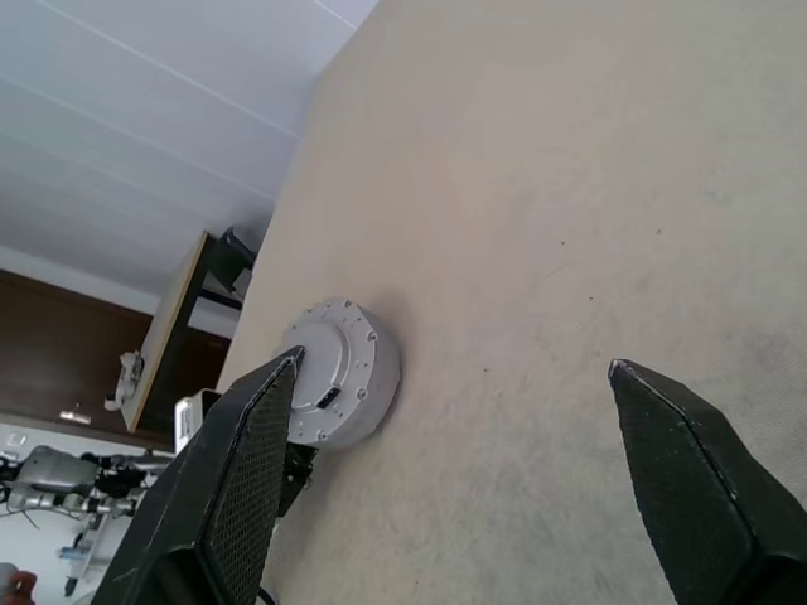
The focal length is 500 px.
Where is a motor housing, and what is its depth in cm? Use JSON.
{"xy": [359, 380], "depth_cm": 27.8}
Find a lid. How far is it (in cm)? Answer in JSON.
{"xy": [325, 357], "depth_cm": 29.6}
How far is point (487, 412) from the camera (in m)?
0.233
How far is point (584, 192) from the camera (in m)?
0.233
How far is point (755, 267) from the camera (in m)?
0.157
